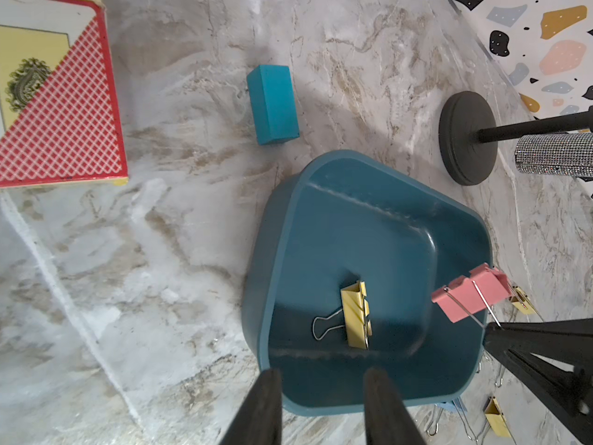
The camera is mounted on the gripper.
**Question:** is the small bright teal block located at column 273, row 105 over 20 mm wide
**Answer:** Yes.

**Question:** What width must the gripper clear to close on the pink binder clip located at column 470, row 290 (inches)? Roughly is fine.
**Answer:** About 1 in, judging by the image.

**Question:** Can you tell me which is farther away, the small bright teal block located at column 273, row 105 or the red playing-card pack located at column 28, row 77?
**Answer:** I'd go with the small bright teal block.

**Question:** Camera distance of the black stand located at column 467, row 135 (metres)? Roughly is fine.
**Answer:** Estimated at 0.38 m.

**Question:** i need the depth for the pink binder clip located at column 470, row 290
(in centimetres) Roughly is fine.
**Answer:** Around 21 cm.

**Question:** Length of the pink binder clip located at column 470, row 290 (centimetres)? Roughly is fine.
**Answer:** 5 cm end to end.

